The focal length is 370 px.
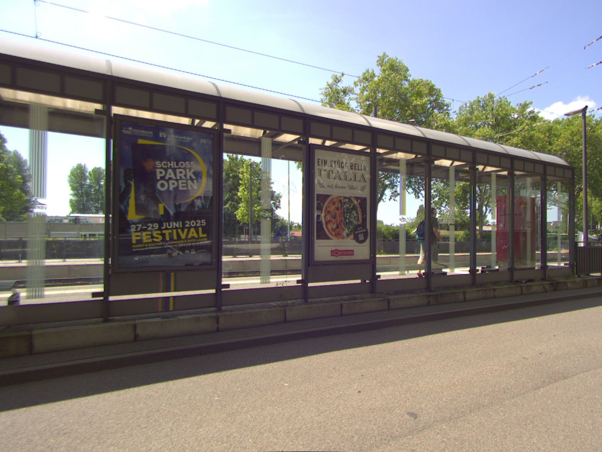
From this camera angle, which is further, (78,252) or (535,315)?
(78,252)

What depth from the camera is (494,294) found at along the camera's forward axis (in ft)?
25.8

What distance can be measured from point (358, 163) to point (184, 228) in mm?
3156

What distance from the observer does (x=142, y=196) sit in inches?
182

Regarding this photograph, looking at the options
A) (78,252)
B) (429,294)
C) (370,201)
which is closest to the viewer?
(370,201)

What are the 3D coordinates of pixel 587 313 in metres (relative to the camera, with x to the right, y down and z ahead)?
(5.42, 1.58, 6.94)

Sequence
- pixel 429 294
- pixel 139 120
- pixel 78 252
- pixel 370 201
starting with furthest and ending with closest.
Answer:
pixel 78 252 → pixel 429 294 → pixel 370 201 → pixel 139 120

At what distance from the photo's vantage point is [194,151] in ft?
16.2

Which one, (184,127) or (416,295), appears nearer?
(184,127)

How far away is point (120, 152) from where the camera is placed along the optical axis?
4521mm

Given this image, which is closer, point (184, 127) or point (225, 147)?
point (184, 127)

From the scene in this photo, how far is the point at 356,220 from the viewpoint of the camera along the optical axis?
20.8 feet

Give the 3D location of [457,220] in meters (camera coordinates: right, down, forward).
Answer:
(29.57, -1.08, 69.60)

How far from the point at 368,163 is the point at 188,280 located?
3515 millimetres

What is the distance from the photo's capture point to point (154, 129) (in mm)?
4720

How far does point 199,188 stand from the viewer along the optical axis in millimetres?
4979

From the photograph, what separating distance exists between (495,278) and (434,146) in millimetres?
3305

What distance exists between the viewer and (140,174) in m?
4.61

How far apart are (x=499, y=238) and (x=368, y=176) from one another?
4664 millimetres

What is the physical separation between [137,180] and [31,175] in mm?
1064

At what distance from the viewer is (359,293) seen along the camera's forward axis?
626cm

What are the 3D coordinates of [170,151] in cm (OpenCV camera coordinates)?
(-168, -91, 479)

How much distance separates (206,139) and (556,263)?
9.99 meters
